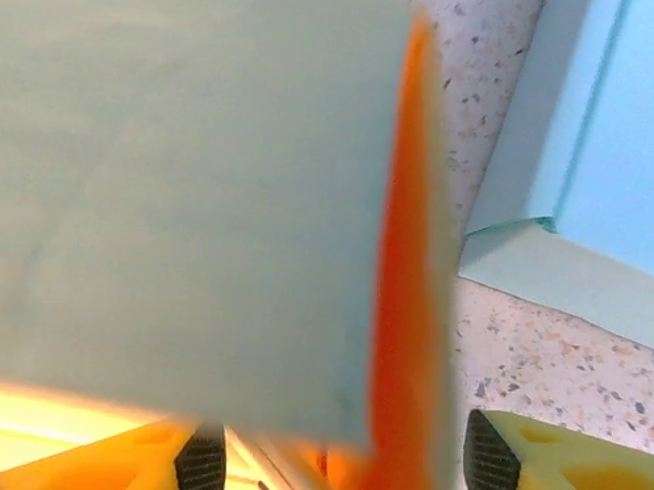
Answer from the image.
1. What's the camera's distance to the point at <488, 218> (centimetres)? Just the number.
12.7
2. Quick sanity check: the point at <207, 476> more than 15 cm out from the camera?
No
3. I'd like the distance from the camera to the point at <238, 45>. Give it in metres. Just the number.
0.136
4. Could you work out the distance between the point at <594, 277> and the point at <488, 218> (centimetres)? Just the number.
2.8
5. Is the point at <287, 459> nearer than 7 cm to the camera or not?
No
